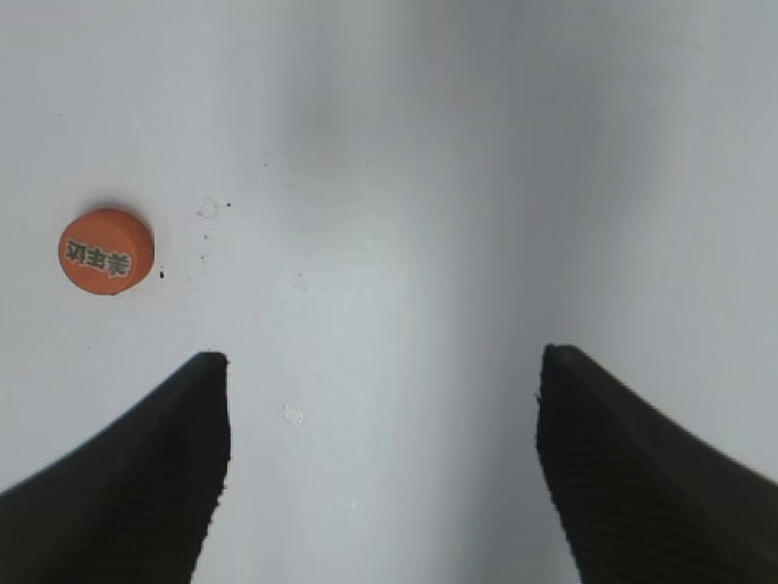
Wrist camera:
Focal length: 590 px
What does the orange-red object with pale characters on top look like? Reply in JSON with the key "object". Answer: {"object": "cap"}
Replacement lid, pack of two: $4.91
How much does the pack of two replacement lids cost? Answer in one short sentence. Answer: The pack costs $4.91.
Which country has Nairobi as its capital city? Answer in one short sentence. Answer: Nairobi is the capital of Kenya.
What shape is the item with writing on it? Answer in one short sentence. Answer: It is round.
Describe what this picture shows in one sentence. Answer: A small orange-red cap with Chinese characters on it lies on a pale, slightly marked surface, with two dark gripper fingers reaching in from the bottom.
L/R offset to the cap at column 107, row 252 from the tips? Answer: left 8.9 centimetres
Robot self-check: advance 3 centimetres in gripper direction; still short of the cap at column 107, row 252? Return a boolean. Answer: true
